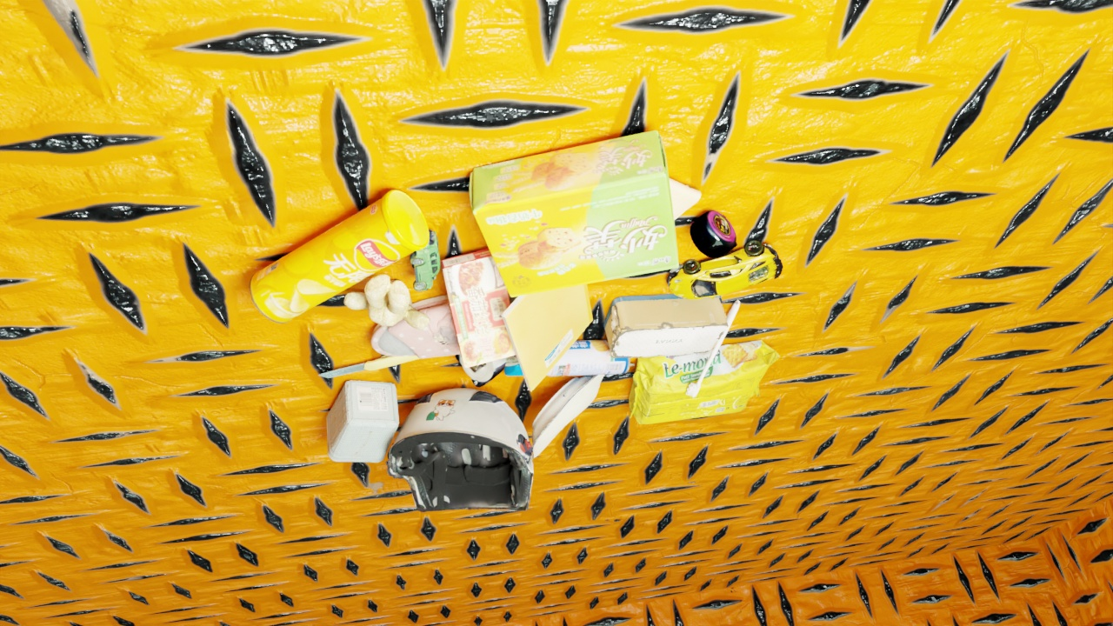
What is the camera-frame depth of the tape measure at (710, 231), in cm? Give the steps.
Opposite edges: (713, 210), (713, 258)
Physical size across the view ≈ 6.0 cm
Size in pixels = 258 − 210 = 48 px
Focal length ≈ 800 px
Distance from the camera = focal length × physical size ÷ size in pixels = 800 × 6.0 ÷ 48 = 100.0 cm
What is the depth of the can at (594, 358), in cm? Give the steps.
Opposite edges: (548, 372), (629, 370)
Physical size across the view ≈ 12.3 cm
Size in pixels = √((629 − 548)² + (372 − 370)²) = 81 px
Distance from the camera = focal length × physical size ÷ size in pixels = 800 × 12.3 ÷ 81 = 121.5 cm
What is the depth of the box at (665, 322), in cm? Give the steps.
Opposite edges: (604, 328), (726, 323)
Physical size across the view ≈ 17.9 cm
Size in pixels = √((726 − 604)² + (328 − 323)²) = 122 px
Distance from the camera = focal length × physical size ÷ size in pixels = 800 × 17.9 ÷ 122 = 117.4 cm
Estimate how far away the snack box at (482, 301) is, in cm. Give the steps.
Opposite edges: (469, 253), (492, 362)
Physical size across the view ≈ 14.1 cm
Size in pixels = √((492 − 469)² + (362 − 253)²) = 111 px
Distance from the camera = focal length × physical size ÷ size in pixels = 800 × 14.1 ÷ 111 = 101.6 cm
